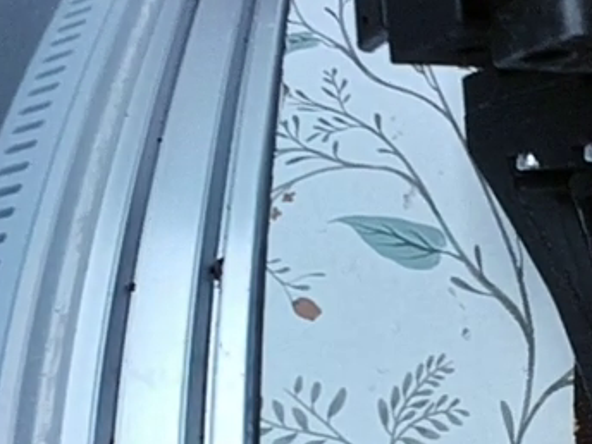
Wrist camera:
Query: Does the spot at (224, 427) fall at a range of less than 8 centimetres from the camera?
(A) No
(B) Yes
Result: A
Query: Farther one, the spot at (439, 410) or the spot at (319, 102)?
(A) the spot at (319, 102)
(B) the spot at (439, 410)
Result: A
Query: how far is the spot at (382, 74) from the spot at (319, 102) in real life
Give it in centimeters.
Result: 2.5 centimetres.
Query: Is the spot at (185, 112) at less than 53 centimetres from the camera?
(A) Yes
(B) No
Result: A
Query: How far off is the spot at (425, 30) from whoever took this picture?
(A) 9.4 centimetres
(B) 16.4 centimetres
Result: A
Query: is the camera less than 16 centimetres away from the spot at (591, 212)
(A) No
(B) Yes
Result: B
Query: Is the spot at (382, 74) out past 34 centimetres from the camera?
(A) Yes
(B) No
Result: B
